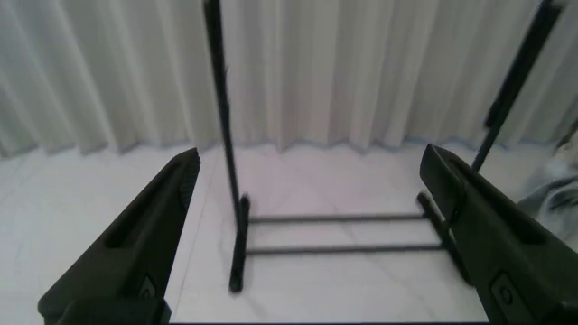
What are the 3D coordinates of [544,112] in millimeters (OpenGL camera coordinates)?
(1318, 265, -1488)

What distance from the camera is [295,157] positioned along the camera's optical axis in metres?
1.44

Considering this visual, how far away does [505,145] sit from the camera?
1.55m

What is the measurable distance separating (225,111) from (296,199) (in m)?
0.57

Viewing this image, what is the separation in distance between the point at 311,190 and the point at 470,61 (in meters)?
0.92

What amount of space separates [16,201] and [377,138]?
161.2cm

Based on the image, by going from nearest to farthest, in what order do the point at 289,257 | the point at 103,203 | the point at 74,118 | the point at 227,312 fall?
the point at 227,312 → the point at 289,257 → the point at 103,203 → the point at 74,118

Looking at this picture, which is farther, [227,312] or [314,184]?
[314,184]

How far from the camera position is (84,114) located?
4.401ft

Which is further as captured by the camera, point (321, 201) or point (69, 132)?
point (69, 132)

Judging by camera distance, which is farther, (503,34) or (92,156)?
(92,156)

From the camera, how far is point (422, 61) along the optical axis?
1246mm

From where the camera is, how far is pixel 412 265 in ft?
3.09

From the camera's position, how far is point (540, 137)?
1.58m

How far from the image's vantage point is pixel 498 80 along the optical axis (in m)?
1.32

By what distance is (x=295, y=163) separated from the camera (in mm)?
1393

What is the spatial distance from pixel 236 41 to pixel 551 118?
164.1 cm

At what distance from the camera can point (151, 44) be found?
1.19 meters

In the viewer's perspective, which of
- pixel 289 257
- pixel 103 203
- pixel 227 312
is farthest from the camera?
pixel 103 203

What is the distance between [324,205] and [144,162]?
87.6 centimetres

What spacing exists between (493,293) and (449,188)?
6.2 cm

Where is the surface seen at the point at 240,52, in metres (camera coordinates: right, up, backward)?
(-0.201, 0.469, -1.228)

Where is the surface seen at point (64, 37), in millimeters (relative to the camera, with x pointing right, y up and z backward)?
(-896, 506, -1149)
